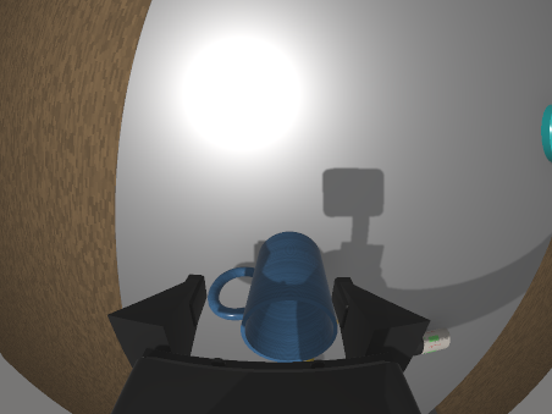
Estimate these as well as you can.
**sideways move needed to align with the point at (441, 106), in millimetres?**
Right: 180 mm

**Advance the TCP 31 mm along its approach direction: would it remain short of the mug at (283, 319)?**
Yes

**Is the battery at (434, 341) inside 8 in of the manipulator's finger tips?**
No

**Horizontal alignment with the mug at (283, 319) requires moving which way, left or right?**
Right

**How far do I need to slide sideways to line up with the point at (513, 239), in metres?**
Right: 0.354 m

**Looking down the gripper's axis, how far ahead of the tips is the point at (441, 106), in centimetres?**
11.6 cm

